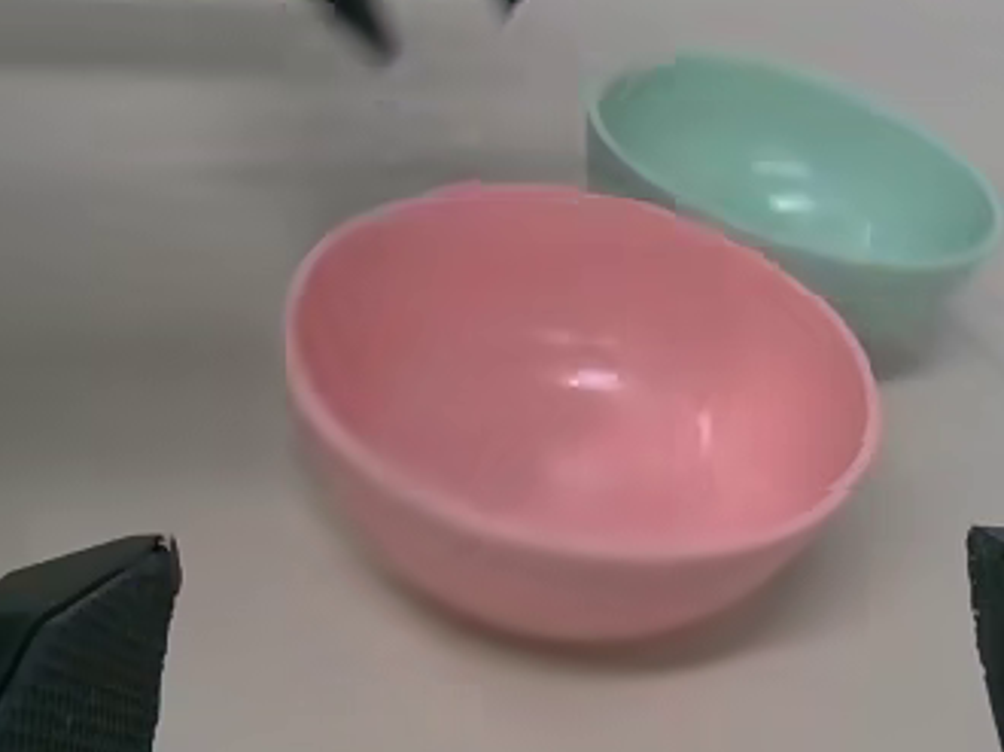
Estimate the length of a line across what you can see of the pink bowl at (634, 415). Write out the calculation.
True span ~ 13.3 cm
Opposite edges: (296, 415), (880, 415)
Span in pixels = 880 - 296 = 584 px
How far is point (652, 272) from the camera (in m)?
0.320
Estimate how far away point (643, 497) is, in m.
0.306
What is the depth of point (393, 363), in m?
0.299
